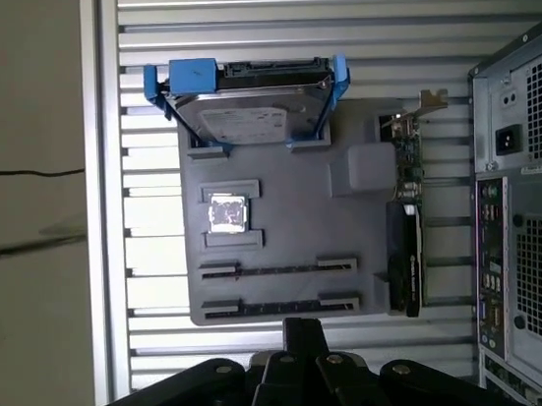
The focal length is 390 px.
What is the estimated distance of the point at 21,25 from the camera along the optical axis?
3.894 ft

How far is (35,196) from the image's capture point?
119.2 centimetres

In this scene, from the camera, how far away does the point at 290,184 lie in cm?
37.1

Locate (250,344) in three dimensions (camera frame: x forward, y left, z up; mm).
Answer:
(380, 20, -140)

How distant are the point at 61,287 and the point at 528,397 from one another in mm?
1243

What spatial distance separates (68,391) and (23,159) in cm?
73.6

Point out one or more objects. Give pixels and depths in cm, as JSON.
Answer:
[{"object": "holder", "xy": [284, 193], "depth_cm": 37.1}]

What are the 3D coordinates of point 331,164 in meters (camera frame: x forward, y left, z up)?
(0.367, -0.056, 0.036)

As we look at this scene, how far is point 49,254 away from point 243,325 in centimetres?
104.6

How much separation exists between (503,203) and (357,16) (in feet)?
0.725

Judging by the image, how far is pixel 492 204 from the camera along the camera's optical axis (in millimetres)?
340

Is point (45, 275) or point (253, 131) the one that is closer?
point (253, 131)

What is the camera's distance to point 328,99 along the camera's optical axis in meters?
0.246

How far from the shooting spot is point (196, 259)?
14.60 inches

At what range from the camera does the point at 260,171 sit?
0.371m

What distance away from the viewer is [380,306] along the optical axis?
14.19 inches

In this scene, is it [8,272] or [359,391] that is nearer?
[359,391]

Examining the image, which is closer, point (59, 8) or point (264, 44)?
point (264, 44)
